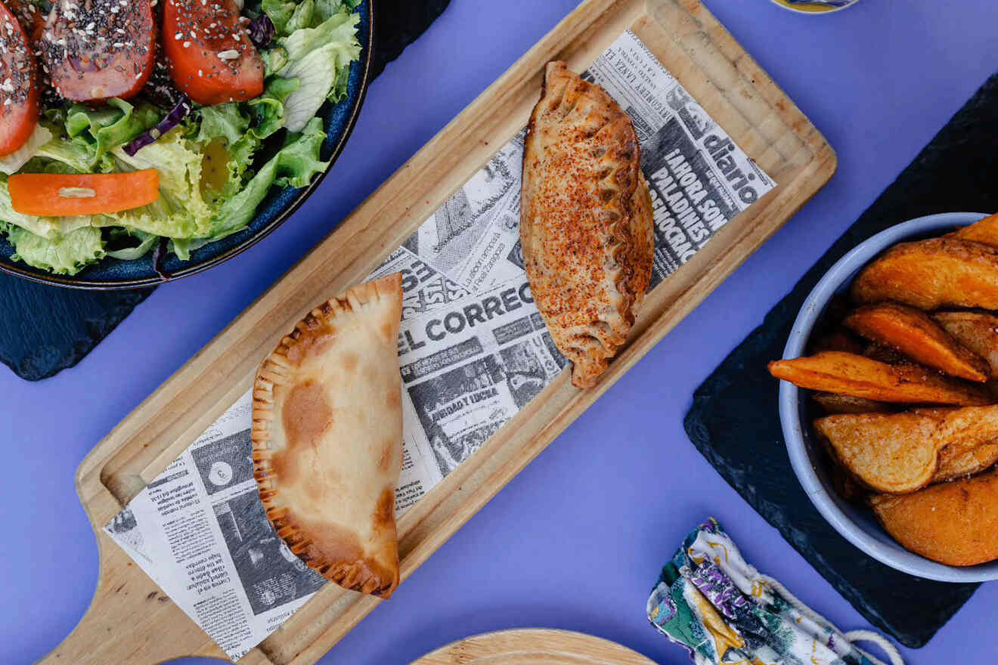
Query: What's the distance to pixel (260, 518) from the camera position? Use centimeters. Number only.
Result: 58.7
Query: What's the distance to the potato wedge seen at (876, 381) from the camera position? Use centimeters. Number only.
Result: 47.5
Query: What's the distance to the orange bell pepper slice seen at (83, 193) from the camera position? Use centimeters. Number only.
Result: 49.1
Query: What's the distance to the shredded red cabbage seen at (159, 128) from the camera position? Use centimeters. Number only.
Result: 49.5
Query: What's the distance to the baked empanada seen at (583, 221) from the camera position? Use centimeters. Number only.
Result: 52.9
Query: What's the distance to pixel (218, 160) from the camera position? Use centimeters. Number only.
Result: 51.4
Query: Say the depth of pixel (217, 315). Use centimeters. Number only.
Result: 59.6
